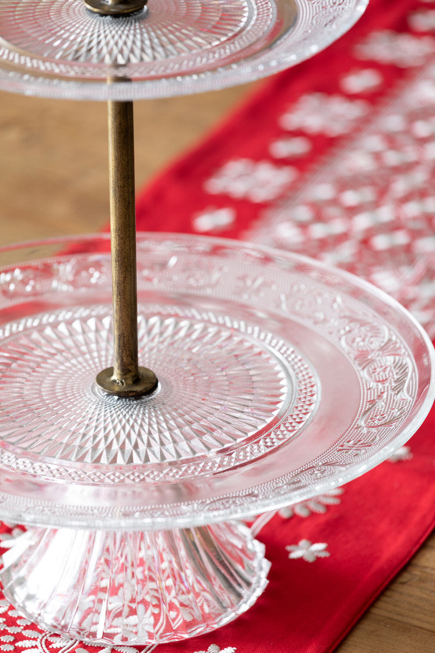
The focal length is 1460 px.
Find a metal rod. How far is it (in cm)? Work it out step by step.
Location: (123, 260)
Endpoints: (120, 104), (128, 394)
Size in the image = sqrt((128 - 120)^2 + (394 - 104)^2) = 290 px
Real size: about 13.3 cm
Depth = focal length * real size / size in the image = 1460 * 13.3 / 290 = 67.0 cm
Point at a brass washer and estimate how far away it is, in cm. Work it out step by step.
Location: (126, 384)
Endpoints: (97, 382), (156, 384)
Size in the image = sqrt((156 - 97)^2 + (384 - 382)^2) = 59 px
Real size: about 2.8 cm
Depth = focal length * real size / size in the image = 1460 * 2.8 / 59 = 69.3 cm
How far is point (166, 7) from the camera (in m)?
0.626
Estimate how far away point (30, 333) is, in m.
0.734
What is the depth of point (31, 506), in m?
0.603
